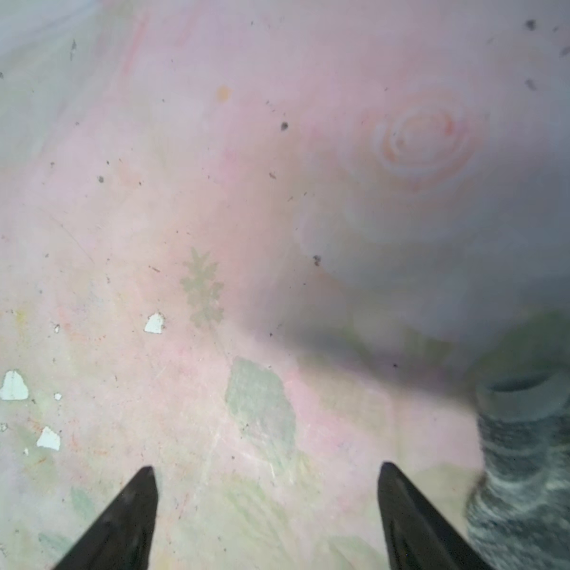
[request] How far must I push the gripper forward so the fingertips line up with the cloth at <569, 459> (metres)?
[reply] Close to 0.021 m.
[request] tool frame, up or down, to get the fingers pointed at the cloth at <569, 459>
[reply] Move the gripper down.
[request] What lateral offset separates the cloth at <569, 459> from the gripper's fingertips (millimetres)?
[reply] From here, 115 mm right.
